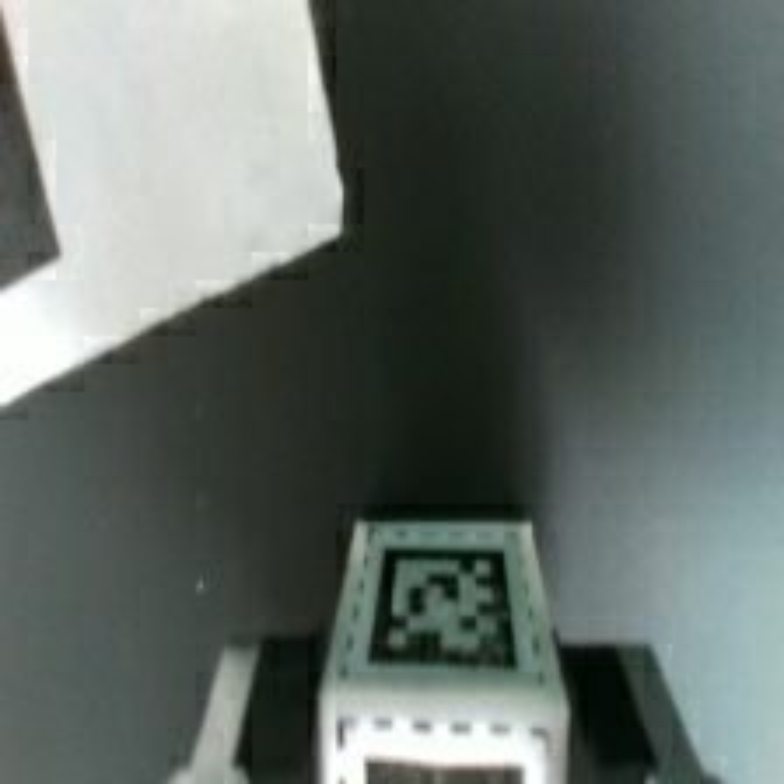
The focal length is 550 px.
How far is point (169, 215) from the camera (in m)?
0.094
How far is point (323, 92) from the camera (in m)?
0.089
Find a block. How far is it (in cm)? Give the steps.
Pixel: (442, 663)
Endpoints: (330, 652), (554, 652)
Apparent size = 554 − 330 = 224 px
Actual size ≈ 2.8 cm
Distance from the camera = focal length × actual size ÷ apparent size = 550 × 2.8 ÷ 224 = 6.9 cm
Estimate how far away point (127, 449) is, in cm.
10.3
